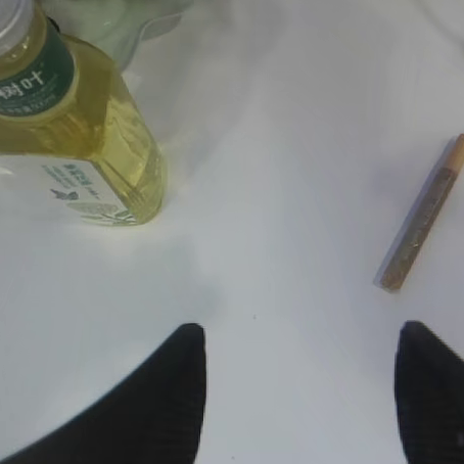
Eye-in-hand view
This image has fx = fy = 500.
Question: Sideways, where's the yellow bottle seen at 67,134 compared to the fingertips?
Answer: 10.2 cm left

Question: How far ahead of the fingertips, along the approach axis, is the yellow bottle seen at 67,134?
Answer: 12.0 cm

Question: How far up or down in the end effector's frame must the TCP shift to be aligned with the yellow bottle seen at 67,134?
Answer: 3.0 cm up

